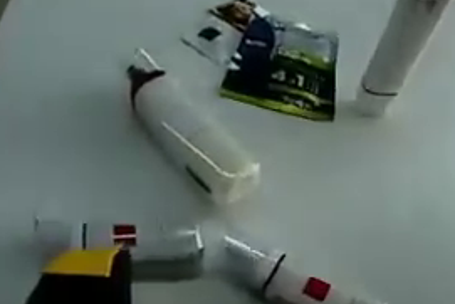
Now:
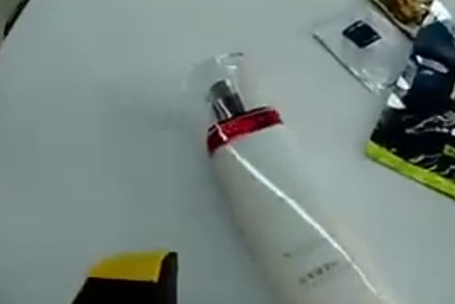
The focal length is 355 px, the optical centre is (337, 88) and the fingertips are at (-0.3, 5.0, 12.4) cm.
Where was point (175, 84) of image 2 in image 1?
[102, 77]
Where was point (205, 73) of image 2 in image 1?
[122, 62]
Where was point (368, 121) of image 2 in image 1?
[218, 78]
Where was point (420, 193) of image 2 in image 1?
[255, 110]
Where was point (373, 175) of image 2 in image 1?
[225, 104]
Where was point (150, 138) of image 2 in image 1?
[93, 108]
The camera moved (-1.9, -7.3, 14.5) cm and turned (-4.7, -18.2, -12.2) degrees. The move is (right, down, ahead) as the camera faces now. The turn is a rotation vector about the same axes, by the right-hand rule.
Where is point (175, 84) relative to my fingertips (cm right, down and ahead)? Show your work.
In image 1: (102, 77)
Lens distortion: too large to triangulate
Depth: about 20.1 cm
Right of the camera: about -9.9 cm
Down from the camera: about -0.2 cm
From the fingertips = (right, down, depth) - fingertips = (-9.9, -0.2, 20.1) - (-0.3, 5.0, 12.4) = (-9.6, -5.2, 7.7) cm
Between the fingers? no
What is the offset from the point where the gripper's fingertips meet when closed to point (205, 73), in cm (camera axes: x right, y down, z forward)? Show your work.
In image 1: (122, 62)
Lens distortion: too large to triangulate
Depth: about 19.1 cm
Right of the camera: about -7.5 cm
Down from the camera: about -0.9 cm
From the fingertips = (right, down, depth) - fingertips = (-7.5, -0.9, 19.1) - (-0.3, 5.0, 12.4) = (-7.2, -5.9, 6.7) cm
Between the fingers? no
